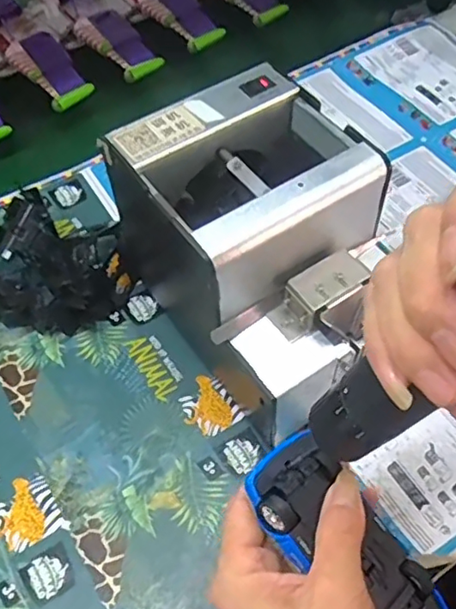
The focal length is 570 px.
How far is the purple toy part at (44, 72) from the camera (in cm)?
57.4
